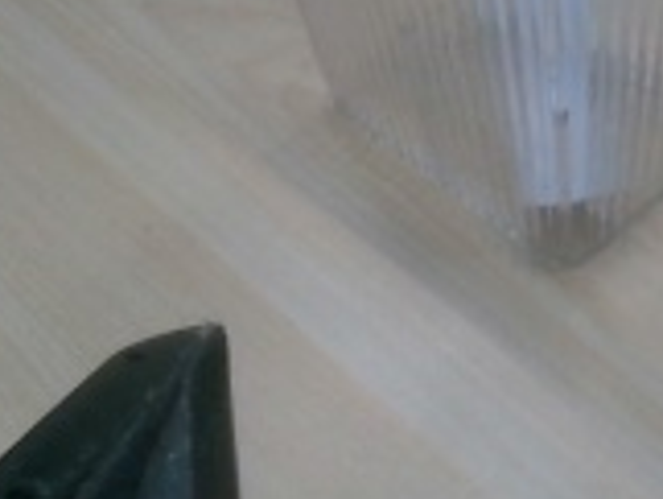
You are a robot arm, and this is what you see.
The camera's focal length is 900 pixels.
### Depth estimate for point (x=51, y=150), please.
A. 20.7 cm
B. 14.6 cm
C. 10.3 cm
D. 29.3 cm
D.

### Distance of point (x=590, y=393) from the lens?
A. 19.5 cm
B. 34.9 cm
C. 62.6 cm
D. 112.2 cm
A.

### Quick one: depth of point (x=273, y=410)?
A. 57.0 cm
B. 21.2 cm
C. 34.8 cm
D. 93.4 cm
B.

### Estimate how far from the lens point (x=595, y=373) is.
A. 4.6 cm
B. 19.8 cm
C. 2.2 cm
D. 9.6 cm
B.

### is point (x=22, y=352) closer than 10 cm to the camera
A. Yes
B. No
B.

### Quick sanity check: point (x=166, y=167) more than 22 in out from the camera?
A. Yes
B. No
B.

